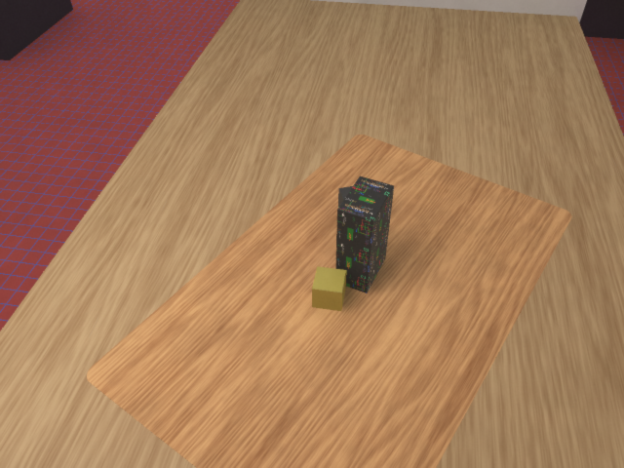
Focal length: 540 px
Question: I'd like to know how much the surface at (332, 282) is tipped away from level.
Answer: Around 0 degrees

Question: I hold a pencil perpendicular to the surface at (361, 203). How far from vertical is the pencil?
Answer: Around 0 degrees

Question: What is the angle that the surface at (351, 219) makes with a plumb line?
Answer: Around 0 degrees

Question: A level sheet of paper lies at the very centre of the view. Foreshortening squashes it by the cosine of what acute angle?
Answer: Around 46 degrees

